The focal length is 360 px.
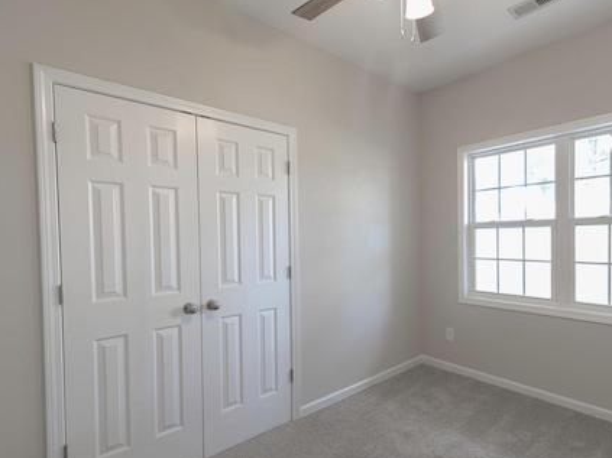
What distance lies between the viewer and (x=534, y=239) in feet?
8.83

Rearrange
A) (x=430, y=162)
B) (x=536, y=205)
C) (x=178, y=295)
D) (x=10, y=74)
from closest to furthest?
(x=10, y=74) → (x=178, y=295) → (x=536, y=205) → (x=430, y=162)

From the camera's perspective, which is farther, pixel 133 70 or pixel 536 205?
pixel 536 205

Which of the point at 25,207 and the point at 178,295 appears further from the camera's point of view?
the point at 178,295

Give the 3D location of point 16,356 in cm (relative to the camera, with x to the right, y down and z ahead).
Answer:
(-122, 56, 178)

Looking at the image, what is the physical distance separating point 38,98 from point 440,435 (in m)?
2.83

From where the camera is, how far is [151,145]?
7.00 ft

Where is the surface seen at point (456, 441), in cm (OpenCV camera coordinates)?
(97, 137, 211)

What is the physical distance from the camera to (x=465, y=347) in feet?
10.1

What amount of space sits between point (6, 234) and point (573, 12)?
3322mm

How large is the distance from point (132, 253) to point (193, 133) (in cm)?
76

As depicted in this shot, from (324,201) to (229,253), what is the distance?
2.82 ft

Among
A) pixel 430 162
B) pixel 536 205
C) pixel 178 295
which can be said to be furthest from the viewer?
pixel 430 162

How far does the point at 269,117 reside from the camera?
8.43ft

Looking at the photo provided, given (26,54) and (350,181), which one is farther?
(350,181)

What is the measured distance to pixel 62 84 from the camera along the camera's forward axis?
191cm

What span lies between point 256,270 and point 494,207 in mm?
2118

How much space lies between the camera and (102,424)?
6.37ft

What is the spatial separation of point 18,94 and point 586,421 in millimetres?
3704

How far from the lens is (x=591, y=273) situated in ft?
7.65

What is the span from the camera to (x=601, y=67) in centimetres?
223

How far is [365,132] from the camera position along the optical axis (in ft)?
10.2

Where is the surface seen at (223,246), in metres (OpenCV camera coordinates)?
(-0.48, 0.12, 2.35)
